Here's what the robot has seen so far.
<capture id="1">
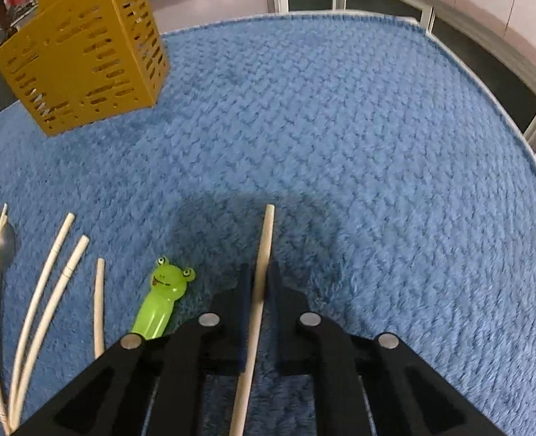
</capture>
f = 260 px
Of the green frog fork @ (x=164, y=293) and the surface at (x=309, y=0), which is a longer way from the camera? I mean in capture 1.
surface at (x=309, y=0)
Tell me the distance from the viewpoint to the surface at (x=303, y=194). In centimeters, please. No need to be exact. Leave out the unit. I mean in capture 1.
15
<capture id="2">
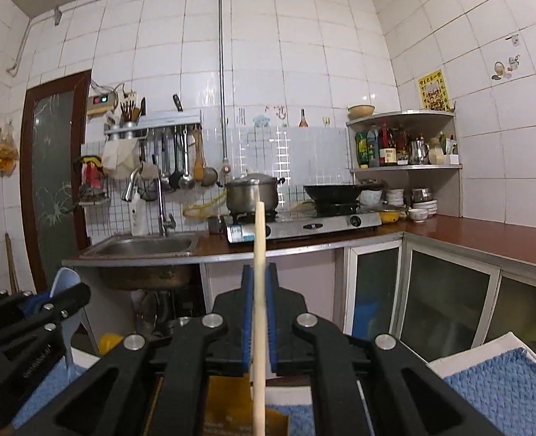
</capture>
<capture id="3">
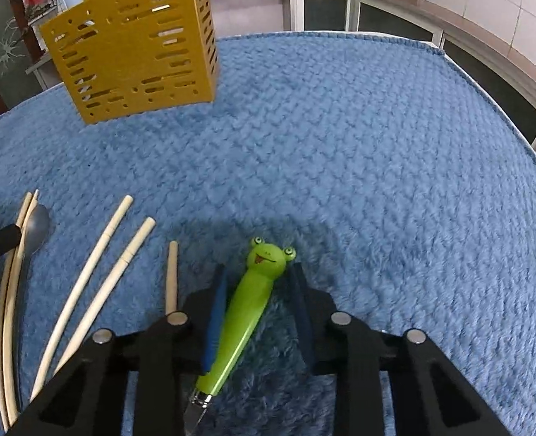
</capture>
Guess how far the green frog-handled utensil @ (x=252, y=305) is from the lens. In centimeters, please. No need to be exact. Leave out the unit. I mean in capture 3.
11
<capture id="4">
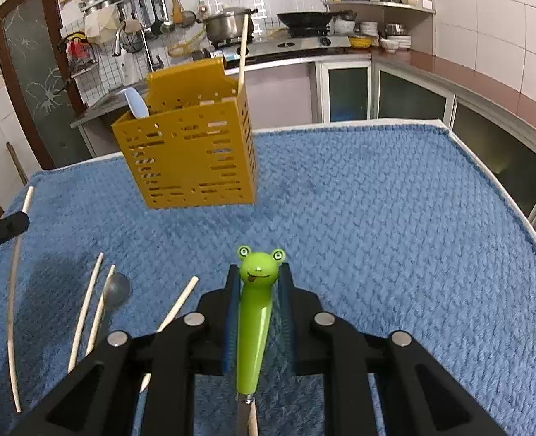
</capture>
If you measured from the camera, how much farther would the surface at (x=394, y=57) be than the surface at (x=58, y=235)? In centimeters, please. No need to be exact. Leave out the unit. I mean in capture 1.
8
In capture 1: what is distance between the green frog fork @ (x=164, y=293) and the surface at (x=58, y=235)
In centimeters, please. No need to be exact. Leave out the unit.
11
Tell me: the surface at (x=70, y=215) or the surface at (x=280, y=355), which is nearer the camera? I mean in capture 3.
surface at (x=280, y=355)
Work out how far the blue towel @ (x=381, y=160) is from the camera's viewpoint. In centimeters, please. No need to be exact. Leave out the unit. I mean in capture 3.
17
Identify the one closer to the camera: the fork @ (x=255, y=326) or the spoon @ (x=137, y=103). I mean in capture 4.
fork
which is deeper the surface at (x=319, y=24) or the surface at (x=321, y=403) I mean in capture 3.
surface at (x=319, y=24)
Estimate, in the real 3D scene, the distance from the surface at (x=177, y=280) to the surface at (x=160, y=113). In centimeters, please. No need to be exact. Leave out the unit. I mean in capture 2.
99
